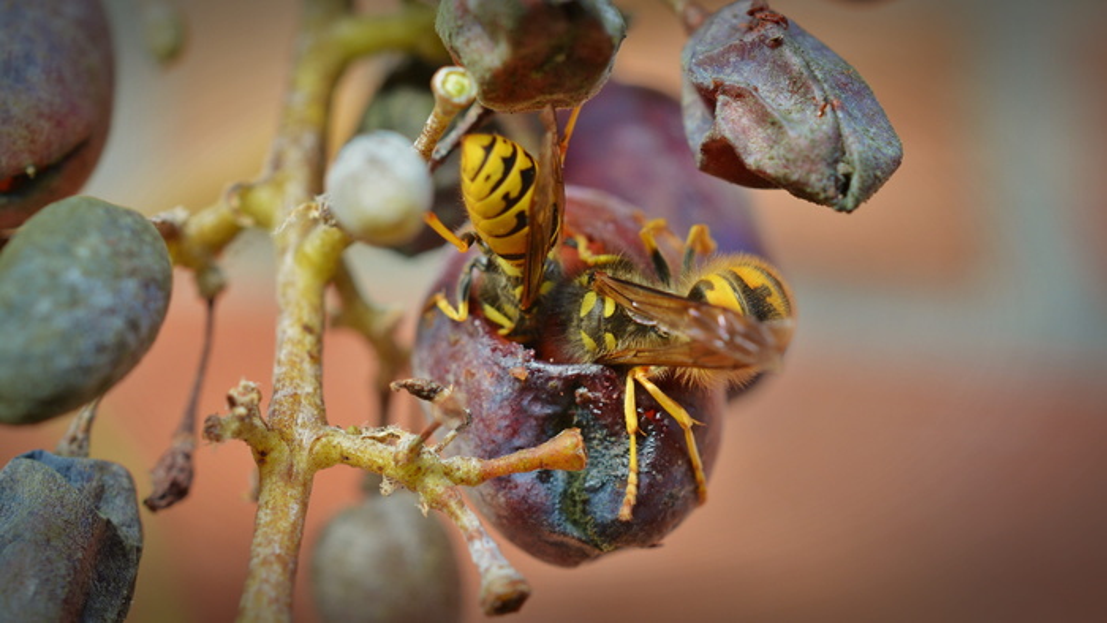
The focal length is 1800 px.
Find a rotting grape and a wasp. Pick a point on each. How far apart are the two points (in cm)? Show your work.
Rotting grape: at (555, 407), depth ≈ 8.9 cm
Wasp: at (677, 328), depth ≈ 9.0 cm
Difference across the image ≈ 0.7 cm
Depth difference = 9.0 − 8.9 = 0.1 cm
Straight-line distance = √(difference across the image² + depth difference²) = √(0.7² + 0.1²) = 0.7 cm
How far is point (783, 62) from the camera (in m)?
0.086
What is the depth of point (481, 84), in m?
0.079
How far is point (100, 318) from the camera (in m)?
0.074
